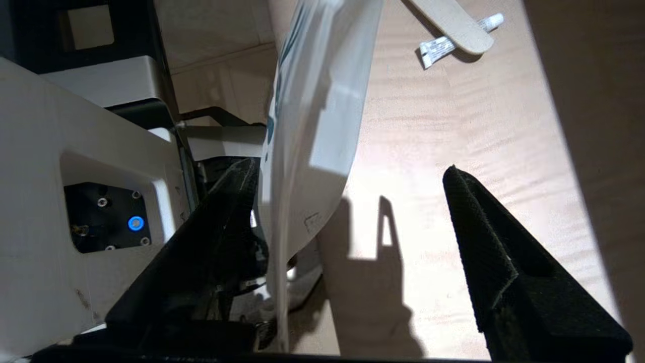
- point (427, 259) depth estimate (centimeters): 24.3
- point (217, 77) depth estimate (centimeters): 102.9
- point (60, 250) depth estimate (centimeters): 16.0
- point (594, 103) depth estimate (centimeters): 25.6
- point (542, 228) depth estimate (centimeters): 24.5
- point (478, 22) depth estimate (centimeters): 25.3
